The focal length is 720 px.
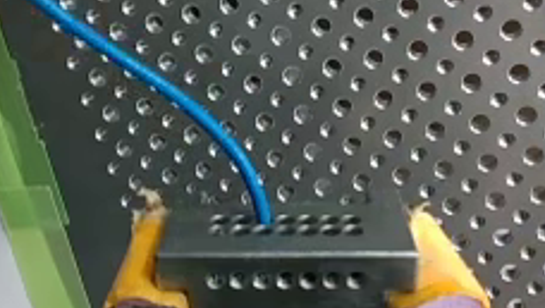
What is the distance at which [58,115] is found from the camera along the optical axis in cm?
38.1

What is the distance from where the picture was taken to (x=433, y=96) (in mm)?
331

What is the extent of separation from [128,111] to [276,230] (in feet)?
0.878

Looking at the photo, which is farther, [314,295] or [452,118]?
[452,118]

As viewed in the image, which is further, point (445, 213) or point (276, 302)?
point (445, 213)

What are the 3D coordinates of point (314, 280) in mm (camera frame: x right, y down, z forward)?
(7, 20, 112)

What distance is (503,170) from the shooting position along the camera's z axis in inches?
13.30

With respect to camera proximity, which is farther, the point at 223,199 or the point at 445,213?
the point at 223,199

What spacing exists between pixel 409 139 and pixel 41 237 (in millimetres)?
220

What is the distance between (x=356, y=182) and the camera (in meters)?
0.360

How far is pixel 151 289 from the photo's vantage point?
11.3 centimetres

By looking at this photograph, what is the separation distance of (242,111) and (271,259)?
0.250 meters

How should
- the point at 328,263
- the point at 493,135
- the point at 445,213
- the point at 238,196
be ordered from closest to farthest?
the point at 328,263
the point at 493,135
the point at 445,213
the point at 238,196

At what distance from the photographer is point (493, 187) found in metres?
0.342

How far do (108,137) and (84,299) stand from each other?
110 millimetres

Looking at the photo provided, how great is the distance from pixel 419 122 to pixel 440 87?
0.020 metres

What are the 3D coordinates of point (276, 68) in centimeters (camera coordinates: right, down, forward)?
(0.2, -4.1, 34.3)

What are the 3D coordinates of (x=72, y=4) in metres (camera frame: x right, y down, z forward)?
(-0.099, -0.074, 0.355)

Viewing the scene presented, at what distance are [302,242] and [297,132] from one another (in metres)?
0.242

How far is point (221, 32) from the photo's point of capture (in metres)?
0.343

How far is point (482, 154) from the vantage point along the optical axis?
0.336 m

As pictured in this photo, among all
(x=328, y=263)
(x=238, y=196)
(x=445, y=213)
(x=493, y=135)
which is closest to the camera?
(x=328, y=263)

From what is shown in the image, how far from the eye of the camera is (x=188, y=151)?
37.2 cm
